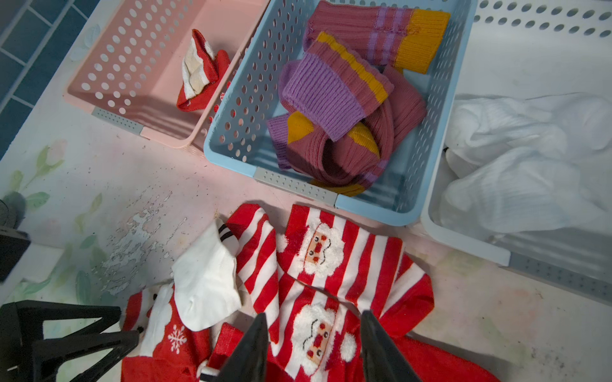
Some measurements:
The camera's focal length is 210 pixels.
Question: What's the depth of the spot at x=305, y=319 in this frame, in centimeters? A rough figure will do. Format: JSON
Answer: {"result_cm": 23}

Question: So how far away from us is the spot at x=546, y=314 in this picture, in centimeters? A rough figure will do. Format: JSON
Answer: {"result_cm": 21}

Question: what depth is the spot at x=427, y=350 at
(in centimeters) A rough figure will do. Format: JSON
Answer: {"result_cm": 21}

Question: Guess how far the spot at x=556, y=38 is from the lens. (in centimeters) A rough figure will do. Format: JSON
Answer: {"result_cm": 26}

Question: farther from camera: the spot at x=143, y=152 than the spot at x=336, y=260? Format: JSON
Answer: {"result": true}

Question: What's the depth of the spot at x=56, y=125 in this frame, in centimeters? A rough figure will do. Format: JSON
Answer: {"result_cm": 37}

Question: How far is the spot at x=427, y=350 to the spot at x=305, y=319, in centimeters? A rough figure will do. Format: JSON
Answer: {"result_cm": 12}

